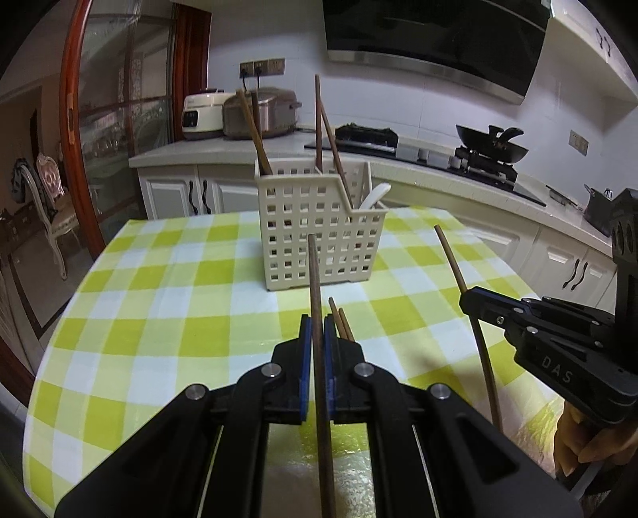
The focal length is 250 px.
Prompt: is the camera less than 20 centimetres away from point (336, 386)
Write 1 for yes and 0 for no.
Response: 1

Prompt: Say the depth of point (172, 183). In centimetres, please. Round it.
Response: 79 centimetres.

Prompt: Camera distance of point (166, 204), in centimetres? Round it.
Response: 85 centimetres.

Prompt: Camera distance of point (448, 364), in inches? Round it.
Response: 9 inches.

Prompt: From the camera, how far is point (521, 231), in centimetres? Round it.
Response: 54 centimetres.

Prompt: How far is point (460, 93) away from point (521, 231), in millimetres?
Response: 727 millimetres.

